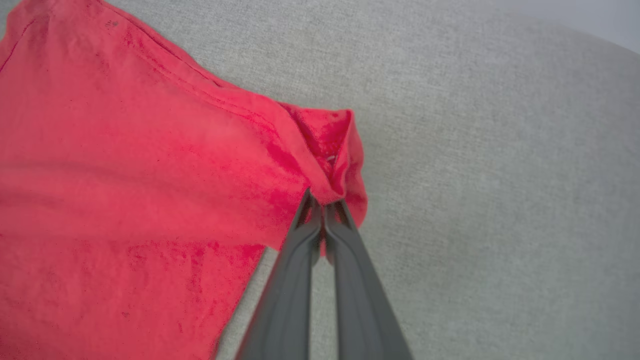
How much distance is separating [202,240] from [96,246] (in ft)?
0.263

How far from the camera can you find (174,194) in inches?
6.86

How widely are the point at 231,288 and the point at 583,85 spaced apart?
1.104ft

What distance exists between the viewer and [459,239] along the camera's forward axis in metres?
0.177

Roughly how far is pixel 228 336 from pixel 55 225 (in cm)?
15.3

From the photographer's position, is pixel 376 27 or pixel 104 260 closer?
pixel 104 260

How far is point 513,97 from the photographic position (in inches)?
7.67

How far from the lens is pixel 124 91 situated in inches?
7.27

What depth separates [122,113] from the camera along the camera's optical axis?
18.2 centimetres

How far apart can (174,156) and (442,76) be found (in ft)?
0.711

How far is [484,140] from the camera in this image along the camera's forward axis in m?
0.187

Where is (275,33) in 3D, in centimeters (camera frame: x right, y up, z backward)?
(-3.5, 11.6, -19.6)

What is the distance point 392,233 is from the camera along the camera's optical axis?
0.175 metres

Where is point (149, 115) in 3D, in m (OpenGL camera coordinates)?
(-0.128, 0.047, -0.182)

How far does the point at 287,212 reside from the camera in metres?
0.170

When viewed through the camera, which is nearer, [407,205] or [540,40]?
[407,205]

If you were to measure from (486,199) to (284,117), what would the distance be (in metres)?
0.160

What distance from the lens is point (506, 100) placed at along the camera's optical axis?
0.194m

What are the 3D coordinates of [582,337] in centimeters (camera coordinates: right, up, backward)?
(20.6, -12.5, -17.5)

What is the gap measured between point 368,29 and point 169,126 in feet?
0.576

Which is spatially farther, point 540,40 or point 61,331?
point 540,40
